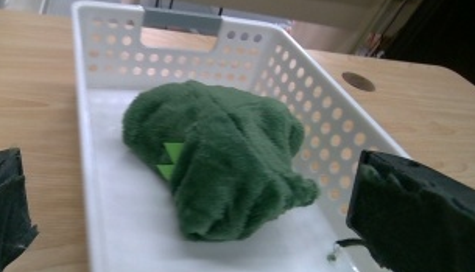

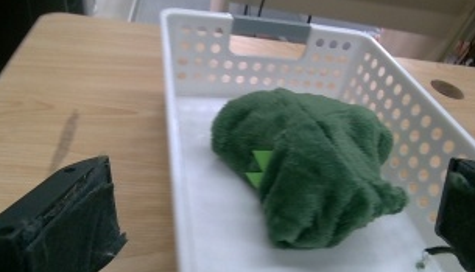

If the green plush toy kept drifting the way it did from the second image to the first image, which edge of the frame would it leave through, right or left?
left
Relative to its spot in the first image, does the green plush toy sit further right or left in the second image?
right
